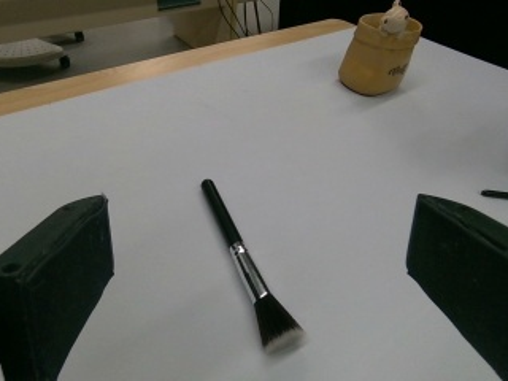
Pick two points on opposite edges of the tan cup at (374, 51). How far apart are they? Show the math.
Real span ≈ 7.1 cm
Endpoints: (353, 42), (407, 65)
Apparent span = √((407 - 353)² + (65 - 42)²) = 59 px
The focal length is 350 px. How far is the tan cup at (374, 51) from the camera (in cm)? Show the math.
Distance = focal length × real span / apparent span = 350 × 7.1 / 59 = 42.1 cm
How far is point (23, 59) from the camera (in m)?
1.61
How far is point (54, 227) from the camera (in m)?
0.08
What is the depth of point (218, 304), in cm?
22.5
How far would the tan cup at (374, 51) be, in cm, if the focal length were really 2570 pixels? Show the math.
Distance = focal length × real span / apparent span = 2570 × 7.1 / 59 = 309.3 cm
